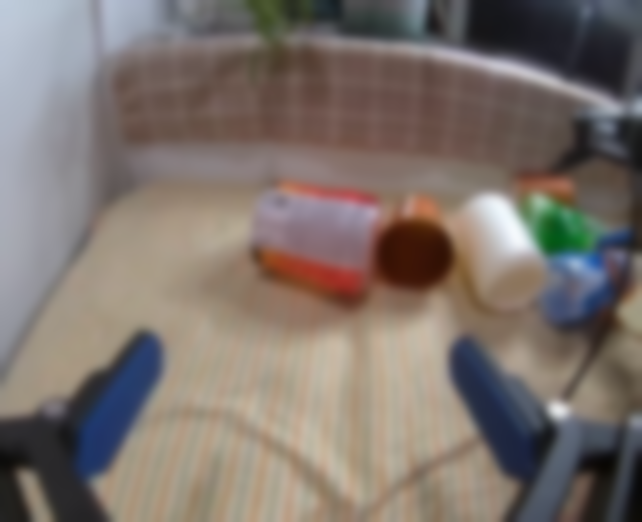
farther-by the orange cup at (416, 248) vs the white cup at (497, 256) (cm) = 7.8
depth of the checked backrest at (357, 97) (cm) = 37.2
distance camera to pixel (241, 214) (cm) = 39.1
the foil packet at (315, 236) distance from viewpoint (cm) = 26.2
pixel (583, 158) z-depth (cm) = 22.6
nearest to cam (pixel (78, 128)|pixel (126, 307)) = pixel (126, 307)
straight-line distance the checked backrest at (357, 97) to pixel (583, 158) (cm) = 25.9
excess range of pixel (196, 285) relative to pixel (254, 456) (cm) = 11.3
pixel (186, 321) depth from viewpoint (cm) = 26.5
